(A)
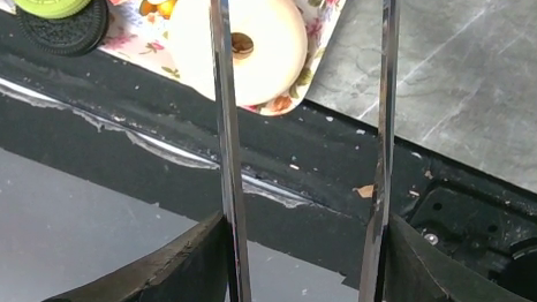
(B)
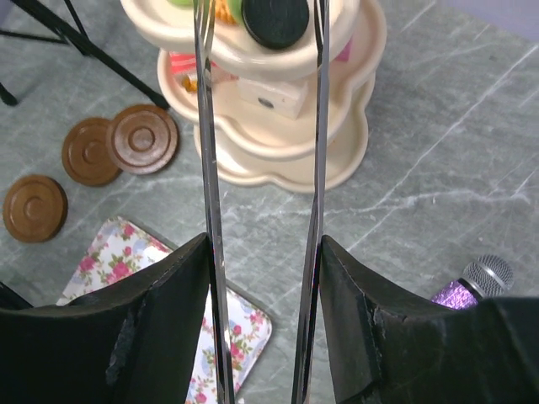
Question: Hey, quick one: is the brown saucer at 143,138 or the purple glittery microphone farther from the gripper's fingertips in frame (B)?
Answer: The brown saucer.

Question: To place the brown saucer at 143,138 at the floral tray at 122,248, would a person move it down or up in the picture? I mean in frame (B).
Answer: Down.

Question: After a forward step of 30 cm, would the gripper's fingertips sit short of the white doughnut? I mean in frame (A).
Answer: No.

